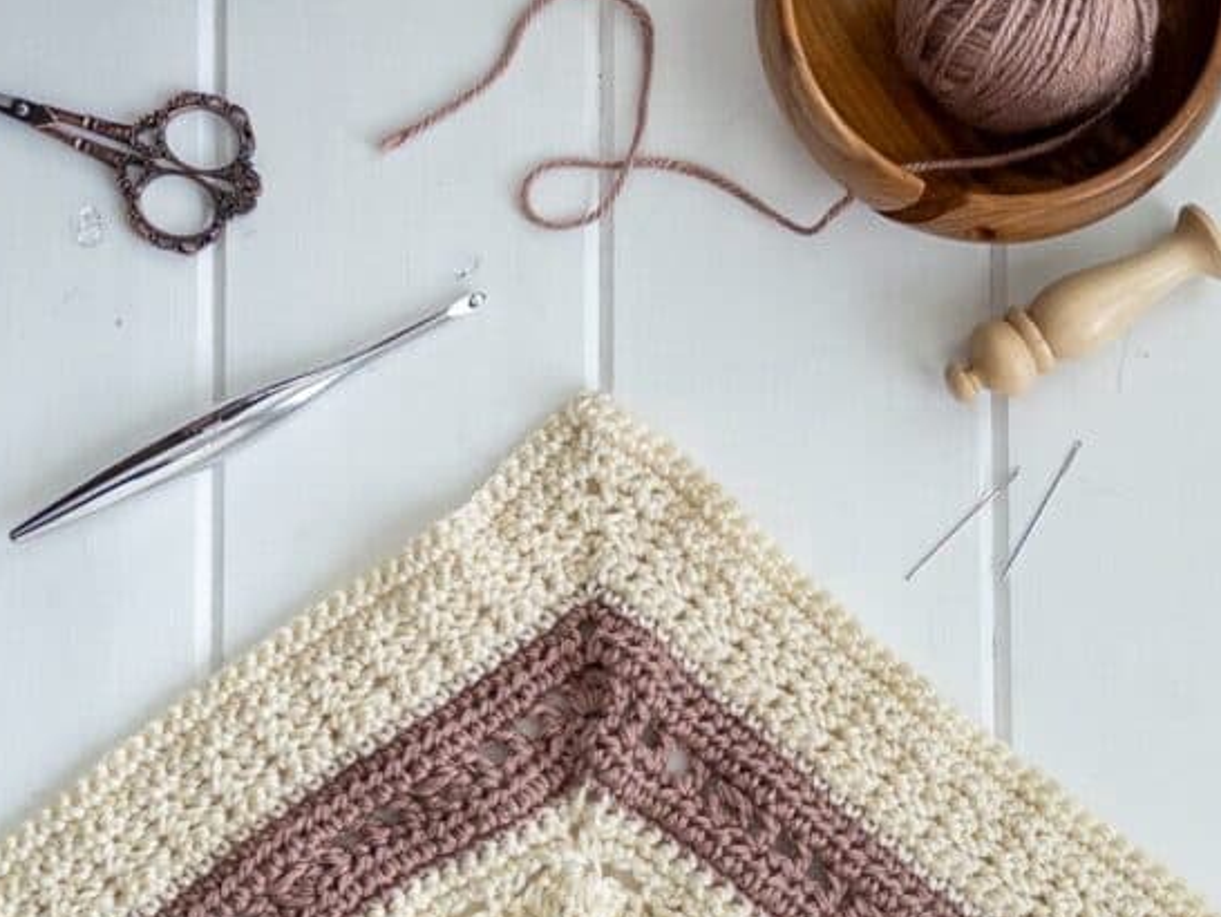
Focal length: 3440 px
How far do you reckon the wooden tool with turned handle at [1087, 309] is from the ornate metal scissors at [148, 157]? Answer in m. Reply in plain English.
Estimated: 0.274 m.

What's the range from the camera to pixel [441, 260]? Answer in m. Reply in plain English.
About 1.004 m from the camera.

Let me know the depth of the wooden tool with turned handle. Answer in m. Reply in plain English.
Approximately 0.970 m.

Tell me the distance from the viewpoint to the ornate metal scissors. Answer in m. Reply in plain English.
Roughly 1.000 m.

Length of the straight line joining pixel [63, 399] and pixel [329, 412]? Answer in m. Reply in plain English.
It's about 0.078 m.

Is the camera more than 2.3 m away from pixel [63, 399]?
No

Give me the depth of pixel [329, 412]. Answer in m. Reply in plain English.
Somewhere near 1.000 m.

